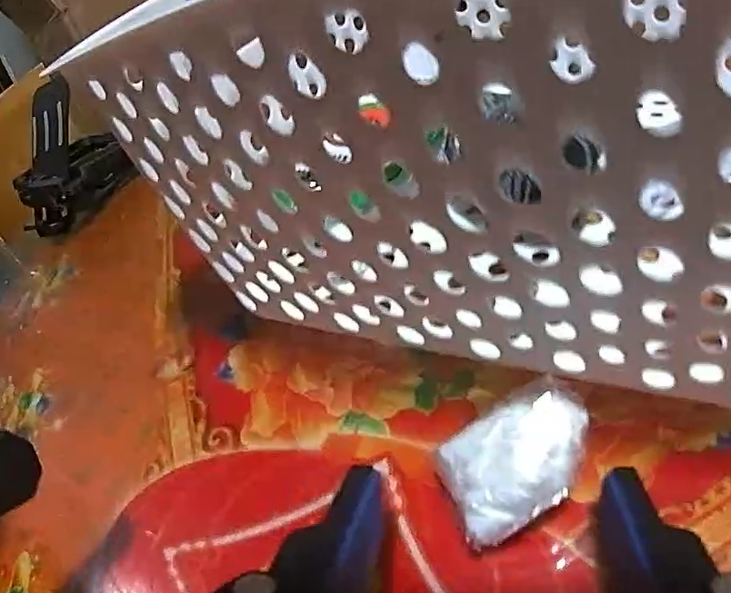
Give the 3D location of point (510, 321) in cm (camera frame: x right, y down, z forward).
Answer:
(3.4, 0.6, 12.7)

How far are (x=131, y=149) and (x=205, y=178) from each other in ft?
0.11

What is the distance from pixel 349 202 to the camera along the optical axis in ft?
0.38

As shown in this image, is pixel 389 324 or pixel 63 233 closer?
pixel 389 324

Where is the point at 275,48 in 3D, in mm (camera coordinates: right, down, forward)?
(-17, -43, 91)

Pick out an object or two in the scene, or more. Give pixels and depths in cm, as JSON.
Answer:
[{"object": "small white soft packet", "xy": [514, 467], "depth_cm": 11.4}, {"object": "white perforated basket", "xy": [680, 147], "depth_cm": 6.8}]

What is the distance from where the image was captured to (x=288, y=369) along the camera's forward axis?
199 mm

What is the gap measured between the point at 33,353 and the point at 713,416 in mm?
329

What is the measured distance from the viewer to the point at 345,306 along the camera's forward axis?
0.16 meters

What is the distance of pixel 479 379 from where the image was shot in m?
0.17

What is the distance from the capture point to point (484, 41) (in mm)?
71

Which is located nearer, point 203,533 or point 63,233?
point 203,533

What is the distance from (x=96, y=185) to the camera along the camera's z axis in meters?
0.38

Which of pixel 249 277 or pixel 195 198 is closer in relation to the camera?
pixel 195 198

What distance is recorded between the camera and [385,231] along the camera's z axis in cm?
11.9

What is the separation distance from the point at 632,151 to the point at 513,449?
2.79 inches

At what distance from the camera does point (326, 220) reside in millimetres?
126

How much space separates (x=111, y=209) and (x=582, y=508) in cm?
37.0
